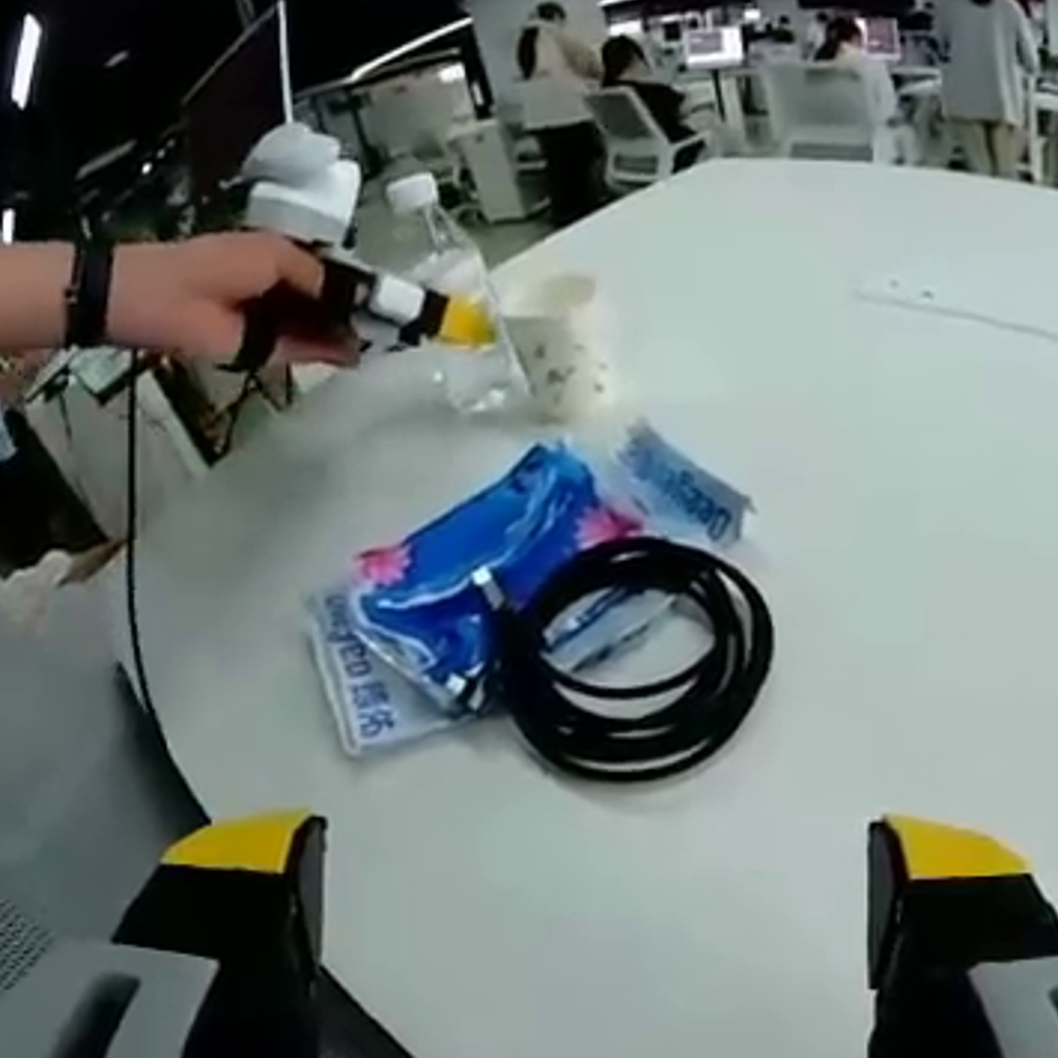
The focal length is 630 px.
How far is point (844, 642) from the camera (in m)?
0.241
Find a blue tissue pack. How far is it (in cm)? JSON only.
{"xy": [406, 630], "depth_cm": 26.2}
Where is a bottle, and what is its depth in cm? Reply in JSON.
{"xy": [478, 377], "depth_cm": 42.3}
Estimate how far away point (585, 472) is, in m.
0.296
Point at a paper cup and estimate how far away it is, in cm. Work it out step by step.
Location: (570, 391)
Opposite edges: (519, 364), (605, 332)
Span in pixels = √((605 − 519)² + (364 − 332)²) = 92 px
Actual span ≈ 5.8 cm
Depth = focal length × actual span / span in pixels = 630 × 5.8 / 92 = 39.7 cm
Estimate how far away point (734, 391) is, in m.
0.397
